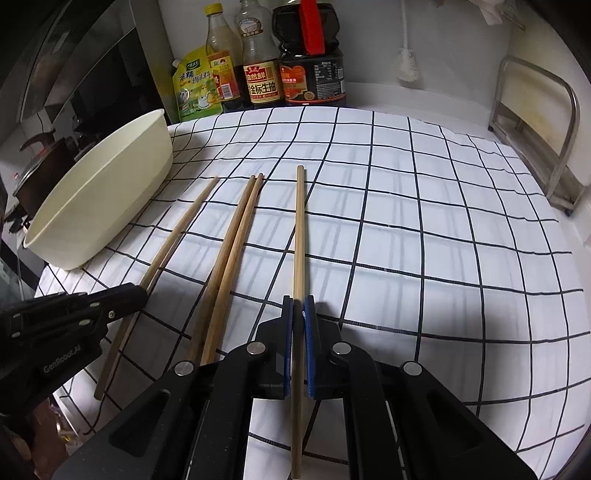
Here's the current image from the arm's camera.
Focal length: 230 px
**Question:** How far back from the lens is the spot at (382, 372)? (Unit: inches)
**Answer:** 2.8

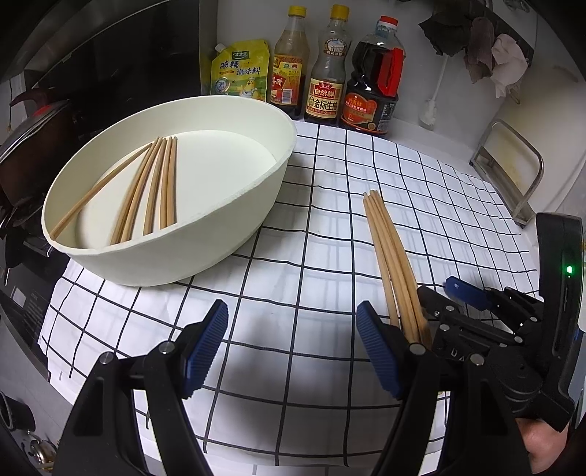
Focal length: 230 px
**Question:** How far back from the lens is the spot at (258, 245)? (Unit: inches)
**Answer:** 8.3

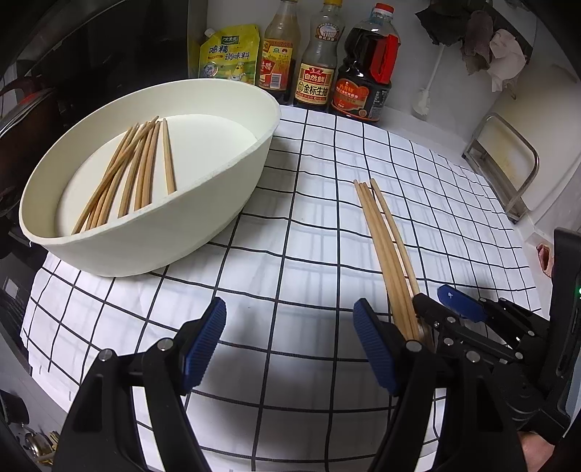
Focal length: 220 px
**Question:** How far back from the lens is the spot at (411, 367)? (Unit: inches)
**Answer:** 2.5

